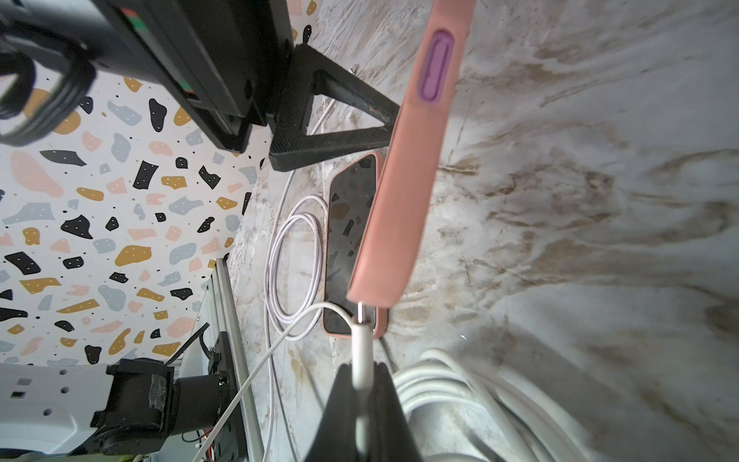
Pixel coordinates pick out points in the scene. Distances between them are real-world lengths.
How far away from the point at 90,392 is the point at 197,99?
35.3 cm

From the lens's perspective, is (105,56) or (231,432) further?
(231,432)

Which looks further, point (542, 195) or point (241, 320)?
point (241, 320)

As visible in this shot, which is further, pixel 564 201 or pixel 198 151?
pixel 198 151

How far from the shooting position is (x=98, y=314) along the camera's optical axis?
53.6 cm

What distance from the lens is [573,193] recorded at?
4.95 inches

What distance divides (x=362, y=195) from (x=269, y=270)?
0.651 ft

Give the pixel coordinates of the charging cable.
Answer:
(360, 351)

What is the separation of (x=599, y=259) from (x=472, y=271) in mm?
57

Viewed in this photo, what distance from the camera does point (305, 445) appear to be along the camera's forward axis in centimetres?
23.3

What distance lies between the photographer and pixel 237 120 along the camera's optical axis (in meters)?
0.129

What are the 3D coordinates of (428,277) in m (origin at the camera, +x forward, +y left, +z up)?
(0.176, -0.043, -0.030)

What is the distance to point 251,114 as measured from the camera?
136mm

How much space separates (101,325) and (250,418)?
47.2 centimetres

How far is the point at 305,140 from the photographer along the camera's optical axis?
0.135m

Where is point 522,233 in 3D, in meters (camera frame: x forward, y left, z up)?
(0.139, -0.085, -0.002)

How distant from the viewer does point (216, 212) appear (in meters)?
0.576

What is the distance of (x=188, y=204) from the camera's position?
1.785 feet
